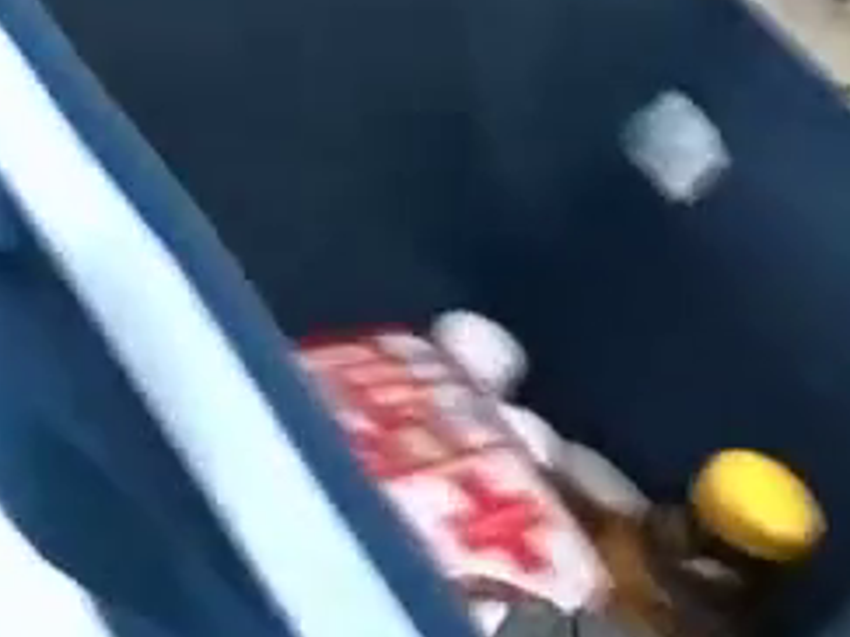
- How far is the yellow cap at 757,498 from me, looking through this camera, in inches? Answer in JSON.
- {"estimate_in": 18.4}
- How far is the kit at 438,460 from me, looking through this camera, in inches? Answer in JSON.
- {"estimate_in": 18.2}
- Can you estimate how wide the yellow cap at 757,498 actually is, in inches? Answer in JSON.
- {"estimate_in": 2.3}
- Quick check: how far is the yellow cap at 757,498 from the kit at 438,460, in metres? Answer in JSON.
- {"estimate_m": 0.132}
